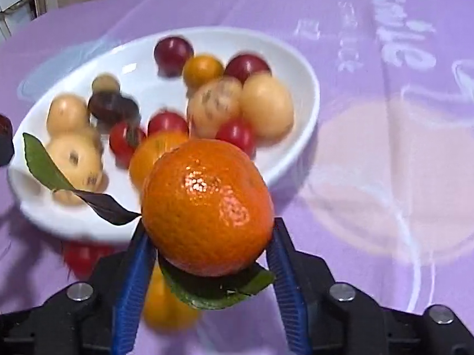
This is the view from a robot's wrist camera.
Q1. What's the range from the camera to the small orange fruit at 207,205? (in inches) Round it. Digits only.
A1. 4

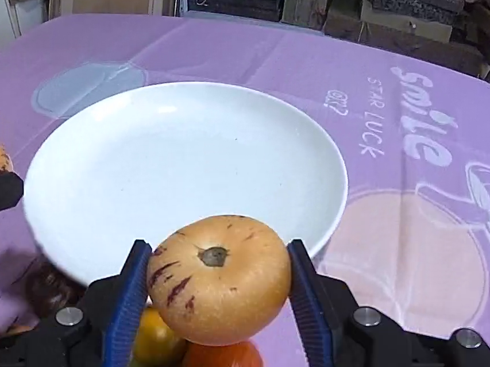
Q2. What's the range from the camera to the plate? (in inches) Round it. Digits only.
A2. 13

